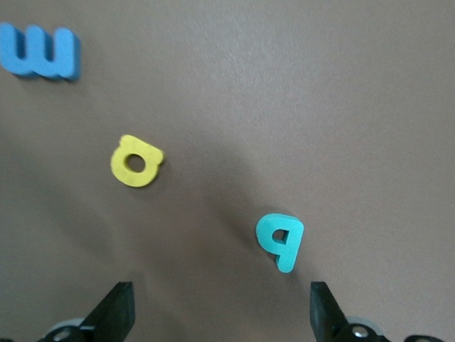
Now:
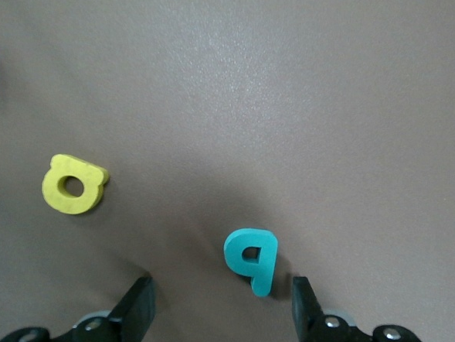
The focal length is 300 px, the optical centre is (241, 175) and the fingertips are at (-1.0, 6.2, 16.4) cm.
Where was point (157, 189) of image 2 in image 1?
[205, 172]
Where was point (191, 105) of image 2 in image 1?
[241, 103]
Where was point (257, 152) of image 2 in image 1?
[293, 149]
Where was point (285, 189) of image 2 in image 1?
[314, 183]
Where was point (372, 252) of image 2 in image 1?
[383, 245]
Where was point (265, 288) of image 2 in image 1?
[288, 266]
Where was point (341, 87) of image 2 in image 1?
[372, 98]
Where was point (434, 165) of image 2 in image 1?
[446, 174]
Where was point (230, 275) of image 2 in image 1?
[260, 251]
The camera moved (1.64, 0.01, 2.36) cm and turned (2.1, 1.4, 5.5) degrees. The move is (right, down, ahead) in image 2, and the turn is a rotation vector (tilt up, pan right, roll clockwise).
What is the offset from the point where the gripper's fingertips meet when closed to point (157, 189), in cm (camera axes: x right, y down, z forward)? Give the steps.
In image 1: (205, 172)
Lens distortion: small
Corrected for the turn = (205, 172) rotated by (-2.1, -1.4, -5.5) degrees = (198, 187)
Parallax in x = 198 - 157 = 41 px
Pixels from centre = 198 - 241 = -43 px
Depth = (focal length * move right - pixels from centre * move ahead) / parallax = (300 * 1.64 - (-43) * 2.36) / 41 = (492 - (-101.48)) / 41 = 593.48 / 41 = 14.5 cm
Right of the camera = (x - centre x) * depth / focal length = (157 - 241) * 14.5 / 300 = -4.1 cm
Down from the camera = (y - centre y) * depth / focal length = (189 - 175) * 14.5 / 300 = 0.7 cm
From the fingertips = (right, down, depth) - fingertips = (-4.1, 0.7, 14.5) - (-1.0, 6.2, 16.4) = (-3.1, -5.5, -1.9) cm
If I closed now, would that point be between the fingertips? no
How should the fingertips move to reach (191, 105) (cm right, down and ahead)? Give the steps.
In image 1: (241, 103)
Lens distortion: small
Corrected for the turn = (241, 103) rotated by (-2.1, -1.4, -5.5) degrees = (227, 115)
Parallax in x = 227 - 191 = 36 px
Pixels from centre = 227 - 241 = -14 px
Depth = (focal length * move right - pixels from centre * move ahead) / parallax = (300 * 1.64 - (-14) * 2.36) / 36 = (492 - (-33.04)) / 36 = 525.04 / 36 = 14.6 cm
Right of the camera = (x - centre x) * depth / focal length = (191 - 241) * 14.6 / 300 = -2.4 cm
Down from the camera = (y - centre y) * depth / focal length = (105 - 175) * 14.6 / 300 = -3.4 cm
From the fingertips = (right, down, depth) - fingertips = (-2.4, -3.4, 14.6) - (-1.0, 6.2, 16.4) = (-1.4, -9.6, -1.8) cm
If I closed now, would that point be between the fingertips? no
